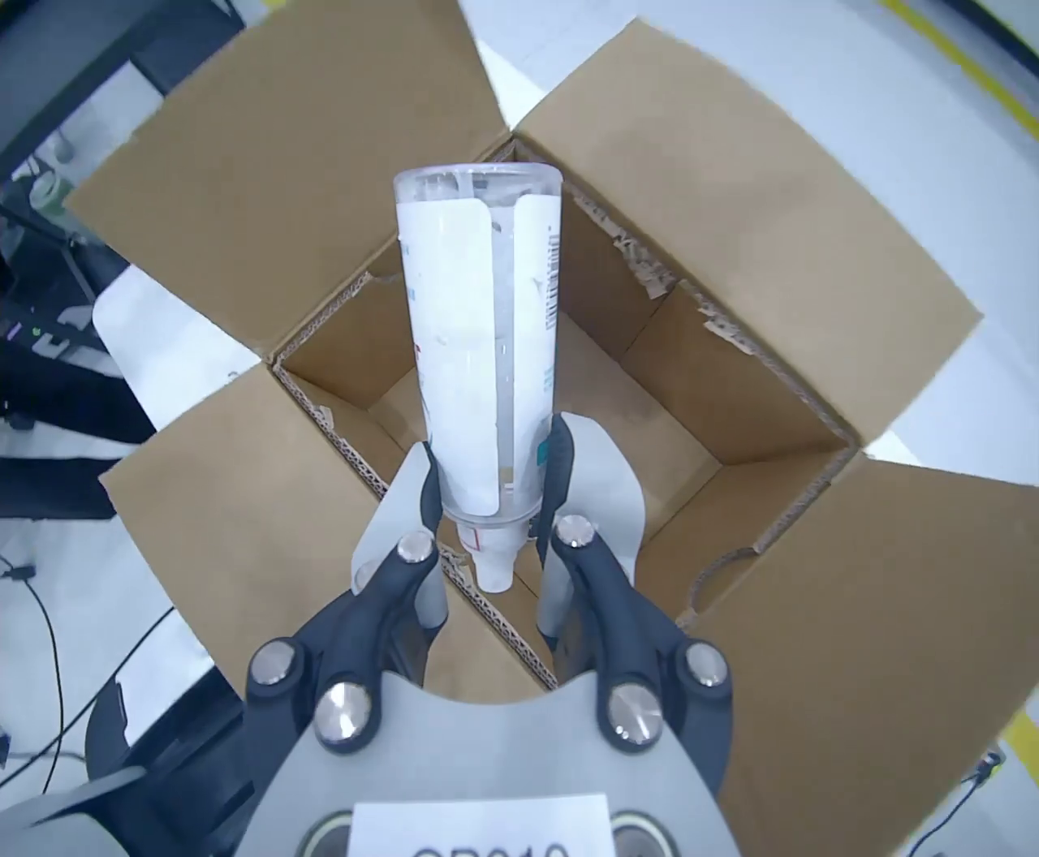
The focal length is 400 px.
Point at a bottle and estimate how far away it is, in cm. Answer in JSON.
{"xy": [478, 340], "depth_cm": 9.1}
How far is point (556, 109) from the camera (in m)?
0.269
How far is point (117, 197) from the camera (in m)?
0.182
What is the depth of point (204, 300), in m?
0.231
